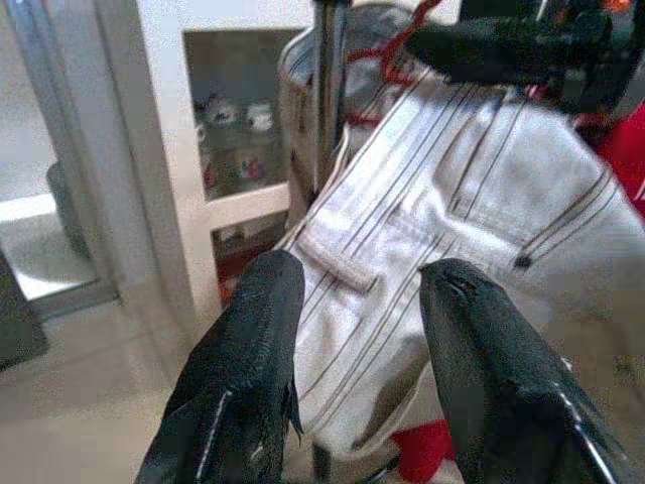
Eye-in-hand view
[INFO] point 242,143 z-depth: 93.7 cm
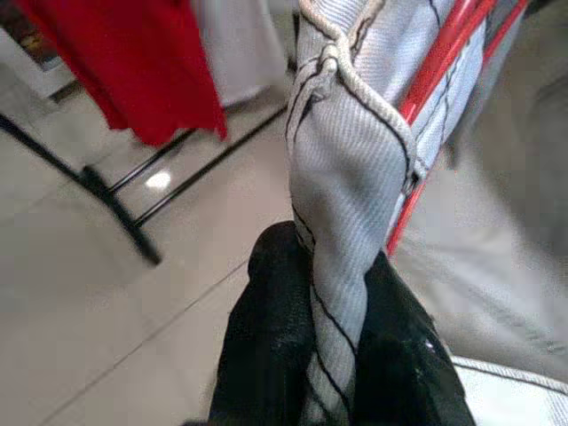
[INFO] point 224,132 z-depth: 92.4 cm
